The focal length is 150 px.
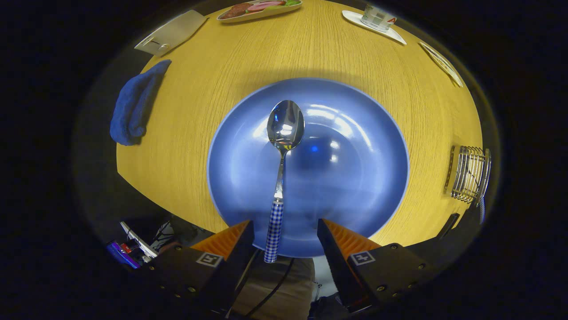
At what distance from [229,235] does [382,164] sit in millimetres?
172

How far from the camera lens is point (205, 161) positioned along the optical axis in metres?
0.169

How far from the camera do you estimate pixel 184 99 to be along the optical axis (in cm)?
16.4

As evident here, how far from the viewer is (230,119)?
12.3 cm

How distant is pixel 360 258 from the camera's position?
0.061 metres

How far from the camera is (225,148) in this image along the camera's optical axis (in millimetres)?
138

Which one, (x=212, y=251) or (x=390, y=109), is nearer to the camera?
(x=212, y=251)

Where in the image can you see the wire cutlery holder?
(470, 174)

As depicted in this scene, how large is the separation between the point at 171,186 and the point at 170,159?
0.051 meters

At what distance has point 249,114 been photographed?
0.132 m

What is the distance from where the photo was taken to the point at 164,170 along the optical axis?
18.2 cm

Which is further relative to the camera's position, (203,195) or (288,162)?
(203,195)

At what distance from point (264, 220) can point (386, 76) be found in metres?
0.269

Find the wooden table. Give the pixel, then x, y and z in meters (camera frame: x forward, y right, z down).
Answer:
(213,80), at (0.155, -0.108, -0.141)

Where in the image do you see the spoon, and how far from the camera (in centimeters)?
(280,173), 14.5 centimeters

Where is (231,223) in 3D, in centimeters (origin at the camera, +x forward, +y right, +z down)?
(13.7, -6.0, 7.1)

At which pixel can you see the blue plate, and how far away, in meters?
(355, 178), 0.143 meters

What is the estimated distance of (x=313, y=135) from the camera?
0.145 meters

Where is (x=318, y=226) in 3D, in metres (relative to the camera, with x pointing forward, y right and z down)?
(0.144, 0.034, 0.076)

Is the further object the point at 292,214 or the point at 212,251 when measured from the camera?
the point at 292,214

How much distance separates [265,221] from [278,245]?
3.5cm
